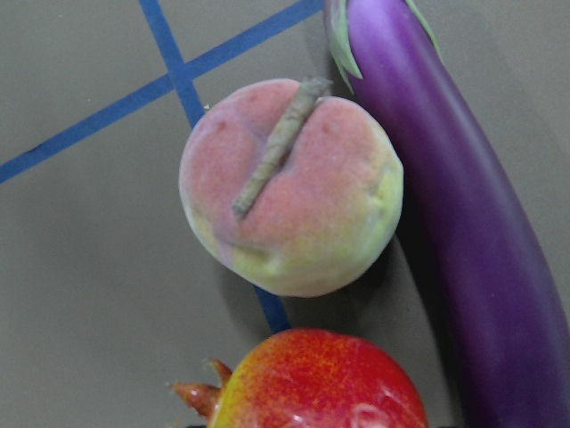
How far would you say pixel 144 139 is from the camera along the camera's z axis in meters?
0.217

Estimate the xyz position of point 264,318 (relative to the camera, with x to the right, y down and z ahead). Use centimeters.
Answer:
(-1.0, 5.1, 19.7)

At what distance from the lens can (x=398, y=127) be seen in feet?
0.530

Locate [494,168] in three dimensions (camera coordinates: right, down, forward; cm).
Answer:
(7.8, -1.6, 15.4)

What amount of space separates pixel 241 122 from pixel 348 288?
0.092 m

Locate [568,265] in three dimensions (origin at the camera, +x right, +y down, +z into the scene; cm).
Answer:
(11.9, 2.2, 17.2)

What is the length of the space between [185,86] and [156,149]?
0.036 metres

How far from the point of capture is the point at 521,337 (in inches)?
5.74

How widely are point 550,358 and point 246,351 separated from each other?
0.126 meters

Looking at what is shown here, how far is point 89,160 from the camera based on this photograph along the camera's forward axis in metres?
0.223

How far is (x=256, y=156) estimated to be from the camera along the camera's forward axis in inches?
5.35

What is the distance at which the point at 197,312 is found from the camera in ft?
0.670

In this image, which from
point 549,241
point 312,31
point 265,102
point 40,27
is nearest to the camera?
point 265,102

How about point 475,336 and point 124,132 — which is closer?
point 475,336

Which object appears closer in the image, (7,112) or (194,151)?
(194,151)

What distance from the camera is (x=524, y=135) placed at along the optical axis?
0.179 m

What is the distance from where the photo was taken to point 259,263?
0.443 ft

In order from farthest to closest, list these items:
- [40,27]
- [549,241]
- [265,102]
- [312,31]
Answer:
[40,27] > [312,31] > [549,241] > [265,102]

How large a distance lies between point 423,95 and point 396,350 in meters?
0.109

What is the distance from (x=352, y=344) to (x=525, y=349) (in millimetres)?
62

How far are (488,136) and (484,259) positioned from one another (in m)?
0.062

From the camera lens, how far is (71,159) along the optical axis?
0.739 feet

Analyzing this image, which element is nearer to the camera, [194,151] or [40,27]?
[194,151]
